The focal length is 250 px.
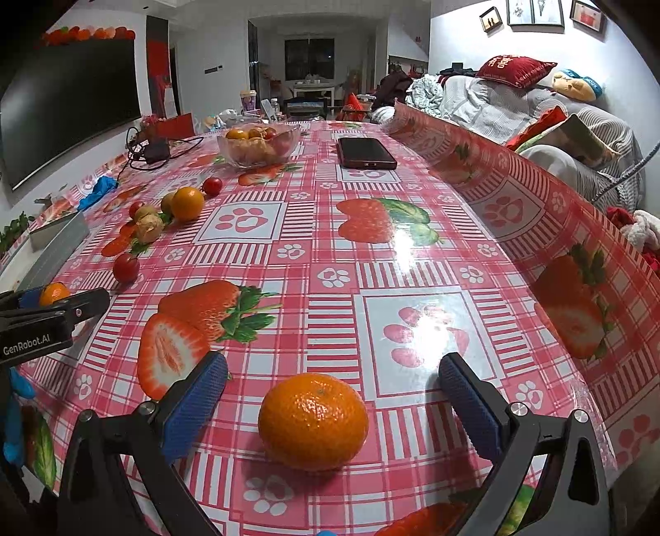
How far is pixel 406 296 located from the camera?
0.146 meters

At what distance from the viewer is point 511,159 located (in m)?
0.188

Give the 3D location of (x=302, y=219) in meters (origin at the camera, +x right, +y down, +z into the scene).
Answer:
(-0.026, -0.053, 0.208)

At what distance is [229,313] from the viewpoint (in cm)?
13.4

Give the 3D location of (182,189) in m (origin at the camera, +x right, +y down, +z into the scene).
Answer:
(-0.142, -0.087, 0.199)

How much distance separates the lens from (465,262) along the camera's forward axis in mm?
169

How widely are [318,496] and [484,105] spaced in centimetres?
217.1

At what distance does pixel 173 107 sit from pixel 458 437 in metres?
4.193

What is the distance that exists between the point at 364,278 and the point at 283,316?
0.182ft

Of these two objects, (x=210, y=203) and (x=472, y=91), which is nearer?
(x=210, y=203)

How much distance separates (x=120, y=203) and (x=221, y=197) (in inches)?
8.13

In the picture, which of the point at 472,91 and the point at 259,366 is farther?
the point at 472,91

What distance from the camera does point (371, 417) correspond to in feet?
0.311

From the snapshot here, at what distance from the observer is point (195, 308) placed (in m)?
0.135

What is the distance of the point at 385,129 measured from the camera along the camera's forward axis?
529 millimetres

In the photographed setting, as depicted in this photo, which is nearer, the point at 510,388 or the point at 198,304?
the point at 510,388

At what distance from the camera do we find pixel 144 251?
180mm

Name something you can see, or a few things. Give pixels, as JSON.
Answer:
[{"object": "glass bowl", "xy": [258, 144]}]
